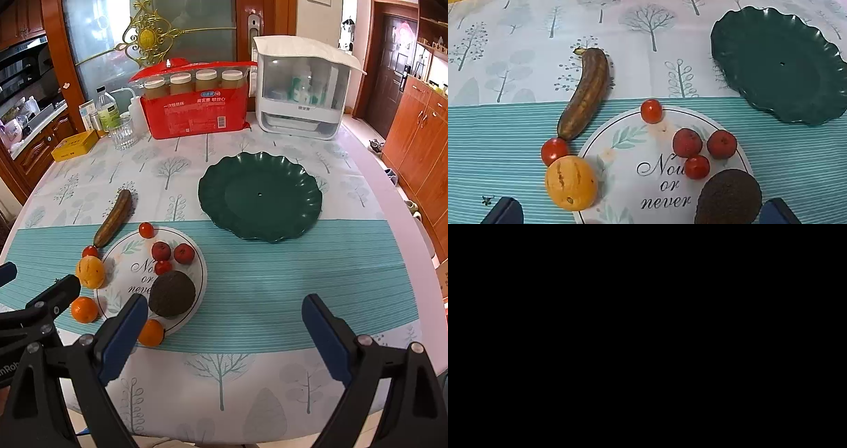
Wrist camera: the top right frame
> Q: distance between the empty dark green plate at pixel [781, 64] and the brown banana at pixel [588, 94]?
296 mm
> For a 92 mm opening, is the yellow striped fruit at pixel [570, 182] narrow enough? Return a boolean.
true
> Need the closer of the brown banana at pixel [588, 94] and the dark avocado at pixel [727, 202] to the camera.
the dark avocado
